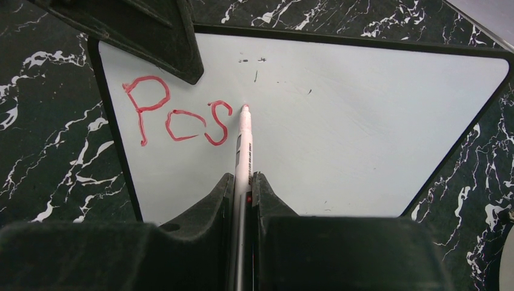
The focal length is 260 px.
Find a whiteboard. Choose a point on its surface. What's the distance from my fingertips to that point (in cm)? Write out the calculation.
Where the fingertips would meet: at (243, 179), depth ≈ 14.9 cm
Whiteboard: at (365, 111), depth ≈ 20.9 cm
Ahead = object depth − fingertip depth = 20.9 − 14.9 = 6.0 cm
Right of the fingertips ≈ 9.3 cm
Down from the fingertips ≈ -4.7 cm
Distance = √(ahead² + right² + down²) = √(6.0² + 9.3² + (-4.7)²) = 12.0 cm
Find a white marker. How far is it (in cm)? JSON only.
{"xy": [243, 174], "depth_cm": 14.2}
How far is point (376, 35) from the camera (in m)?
0.41
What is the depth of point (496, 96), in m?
0.21
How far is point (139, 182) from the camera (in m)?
0.23
